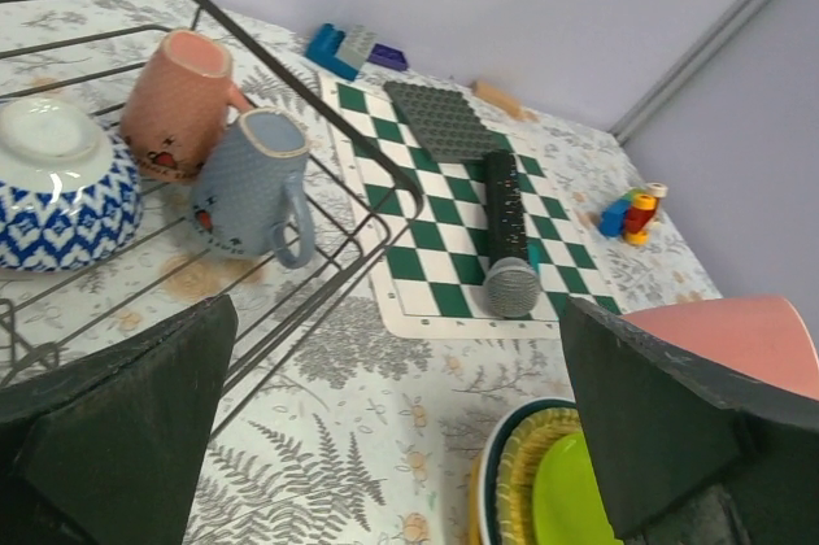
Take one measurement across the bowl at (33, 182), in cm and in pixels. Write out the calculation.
Real size ≈ 9.6 cm
Opposite edges: (27, 96), (27, 270)
Apparent size = 270 - 96 = 174 px
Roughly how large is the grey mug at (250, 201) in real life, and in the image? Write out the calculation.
Real size ≈ 9.6 cm
Opposite edges: (245, 112), (254, 256)
Apparent size = √((254 - 245)² + (256 - 112)²) = 144 px
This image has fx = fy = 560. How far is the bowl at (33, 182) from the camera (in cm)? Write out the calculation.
Distance from the camera = focal length · real size / apparent size = 560 · 9.6 / 174 = 30.9 cm
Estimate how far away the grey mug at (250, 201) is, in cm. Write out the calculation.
Distance from the camera = focal length · real size / apparent size = 560 · 9.6 / 144 = 37.3 cm
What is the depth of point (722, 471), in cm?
7.3
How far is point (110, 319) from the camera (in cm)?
33.7
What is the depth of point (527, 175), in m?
0.716
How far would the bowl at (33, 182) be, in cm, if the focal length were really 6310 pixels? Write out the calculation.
Distance from the camera = focal length · real size / apparent size = 6310 · 9.6 / 174 = 348.1 cm
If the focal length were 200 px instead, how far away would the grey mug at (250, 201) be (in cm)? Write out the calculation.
Distance from the camera = focal length · real size / apparent size = 200 · 9.6 / 144 = 13.3 cm
